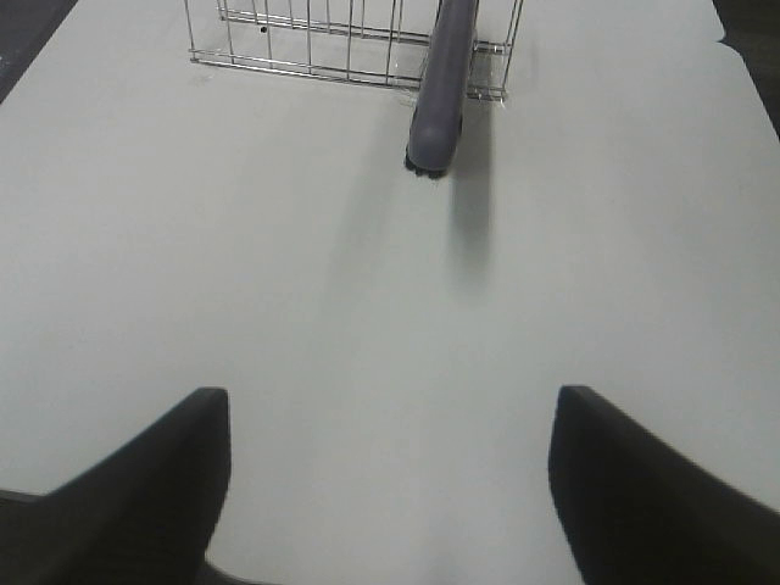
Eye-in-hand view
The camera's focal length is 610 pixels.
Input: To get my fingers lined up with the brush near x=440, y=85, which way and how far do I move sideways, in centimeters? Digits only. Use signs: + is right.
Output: 3.5
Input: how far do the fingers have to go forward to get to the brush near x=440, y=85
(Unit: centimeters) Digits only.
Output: 27.3
